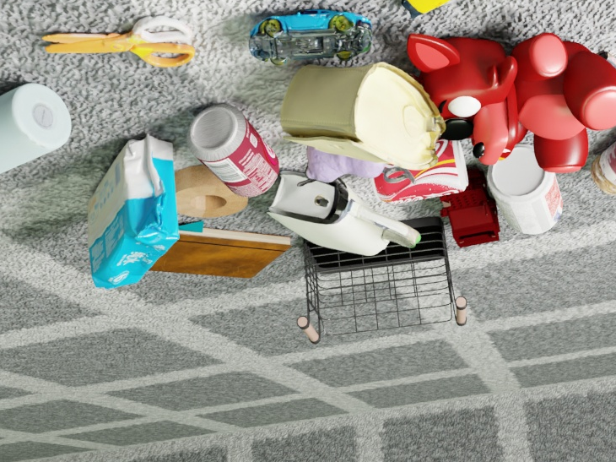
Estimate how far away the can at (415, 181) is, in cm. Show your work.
Edge pixels: (373, 183), (466, 163)
Actual size parallel to the image plane ≈ 10.9 cm
Apparent size = √((466 - 373)² + (183 - 163)²) = 95 px
Focal length ≈ 770 px
Depth = focal length · actual size / apparent size = 770 · 10.9 / 95 = 88.3 cm
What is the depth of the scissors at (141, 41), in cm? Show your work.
Edge pixels: (43, 39), (192, 39)
Actual size parallel to the image plane ≈ 12.7 cm
Apparent size = 192 - 43 = 149 px
Depth = focal length · actual size / apparent size = 770 · 12.7 / 149 = 65.6 cm
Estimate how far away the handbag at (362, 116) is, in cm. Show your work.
Edge pixels: (285, 94), (444, 125)
Actual size parallel to the image plane ≈ 14.8 cm
Apparent size = √((444 - 285)² + (125 - 94)²) = 162 px
Depth = focal length · actual size / apparent size = 770 · 14.8 / 162 = 70.3 cm
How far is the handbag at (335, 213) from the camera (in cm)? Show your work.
Edge pixels: (275, 195), (419, 242)
Actual size parallel to the image plane ≈ 18.4 cm
Apparent size = √((419 - 275)² + (242 - 195)²) = 151 px
Depth = focal length · actual size / apparent size = 770 · 18.4 / 151 = 93.8 cm
